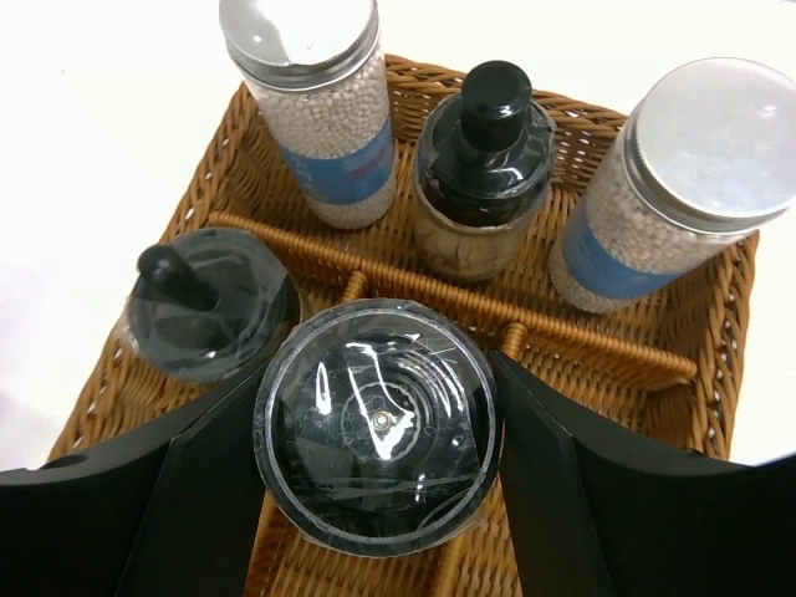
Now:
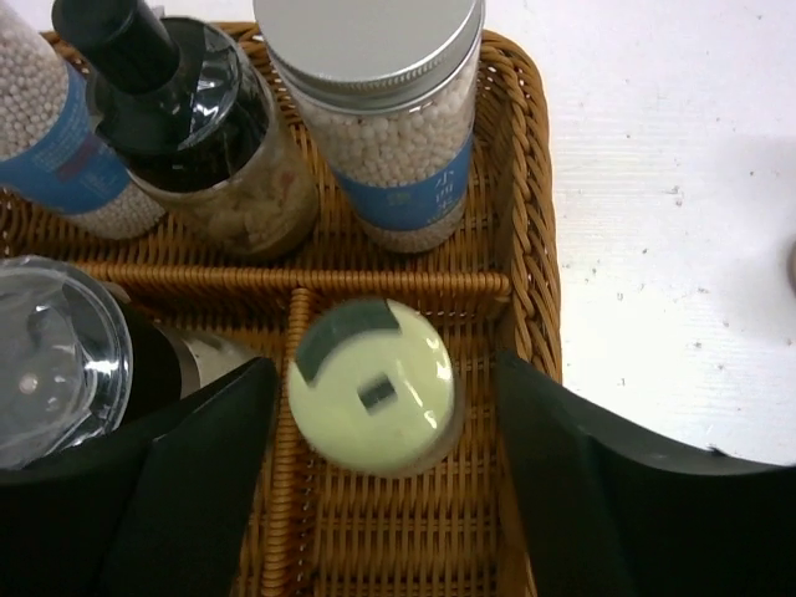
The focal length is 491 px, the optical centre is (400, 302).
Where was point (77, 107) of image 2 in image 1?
[385, 129]
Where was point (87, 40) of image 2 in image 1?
[486, 113]
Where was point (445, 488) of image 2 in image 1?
hidden
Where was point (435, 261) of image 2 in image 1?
[606, 325]
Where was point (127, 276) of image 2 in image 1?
[376, 272]
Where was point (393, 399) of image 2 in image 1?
hidden
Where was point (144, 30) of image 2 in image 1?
[523, 113]
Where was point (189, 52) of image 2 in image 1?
[525, 127]
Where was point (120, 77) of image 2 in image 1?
[481, 138]
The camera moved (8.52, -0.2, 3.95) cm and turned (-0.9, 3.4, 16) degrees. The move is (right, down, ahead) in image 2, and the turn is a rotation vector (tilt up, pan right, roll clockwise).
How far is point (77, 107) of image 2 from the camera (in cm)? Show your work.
In image 1: (385, 129)
Lens distortion: small
With the camera's turn undone = (385, 129) rotated by (0.9, -3.4, -16) degrees = (307, 134)
Disparity in x = 307 - 77 = 230 px
Pixels from centre = 307 - 400 = -93 px
Depth = (focal length × move right - pixels from centre × move ahead) / disparity = (491 × 8.52 - (-93) × 3.95) / 230 = (4183.32 - (-367.35)) / 230 = 4550.67 / 230 = 19.8 cm
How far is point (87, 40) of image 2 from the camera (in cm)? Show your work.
In image 1: (486, 113)
Lens distortion: small
With the camera's turn undone = (486, 113) rotated by (0.9, -3.4, -16) degrees = (401, 93)
Disparity in x = 401 - 87 = 314 px
Pixels from centre = 401 - 400 = 1 px
Depth = (focal length × move right - pixels from centre × move ahead) / disparity = (491 × 8.52 - 1 × 3.95) / 314 = (4183.32 - 3.95) / 314 = 4179.37 / 314 = 13.3 cm
